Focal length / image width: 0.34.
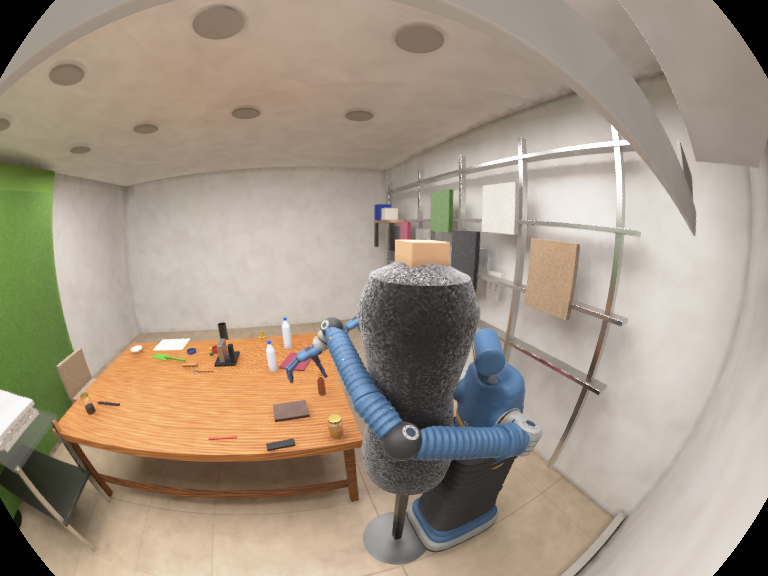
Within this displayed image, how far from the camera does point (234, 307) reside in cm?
446.4

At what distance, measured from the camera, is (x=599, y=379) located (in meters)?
1.328

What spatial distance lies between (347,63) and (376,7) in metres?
0.588

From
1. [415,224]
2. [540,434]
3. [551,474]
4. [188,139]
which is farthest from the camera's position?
[415,224]

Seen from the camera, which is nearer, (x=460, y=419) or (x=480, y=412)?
(x=480, y=412)

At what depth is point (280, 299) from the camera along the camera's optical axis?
4.754 meters

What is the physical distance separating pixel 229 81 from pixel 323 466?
307.5 centimetres

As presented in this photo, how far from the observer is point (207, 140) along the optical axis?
2290 mm

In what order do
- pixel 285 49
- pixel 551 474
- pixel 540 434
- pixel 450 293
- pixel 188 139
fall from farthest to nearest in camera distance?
pixel 188 139 → pixel 551 474 → pixel 285 49 → pixel 540 434 → pixel 450 293

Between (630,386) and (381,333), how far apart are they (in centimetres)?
172.9

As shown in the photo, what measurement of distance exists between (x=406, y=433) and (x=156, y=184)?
563.5cm

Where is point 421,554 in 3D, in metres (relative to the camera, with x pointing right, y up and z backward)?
(0.234, -1.665, -1.031)

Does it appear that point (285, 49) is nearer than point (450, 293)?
No

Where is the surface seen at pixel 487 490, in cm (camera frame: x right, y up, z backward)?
(53.8, -105.3, -101.3)

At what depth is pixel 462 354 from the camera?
69.4 cm

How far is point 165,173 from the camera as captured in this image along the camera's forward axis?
3.140 m

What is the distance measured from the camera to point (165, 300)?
3.907m

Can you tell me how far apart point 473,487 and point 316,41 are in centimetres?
251.1

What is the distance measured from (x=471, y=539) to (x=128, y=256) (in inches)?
254.61

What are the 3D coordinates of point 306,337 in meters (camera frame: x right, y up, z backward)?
(-0.791, -0.505, -2.580)

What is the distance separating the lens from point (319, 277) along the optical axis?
492.6 cm

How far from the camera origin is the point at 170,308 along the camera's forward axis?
3975 millimetres

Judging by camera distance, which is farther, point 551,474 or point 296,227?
point 296,227
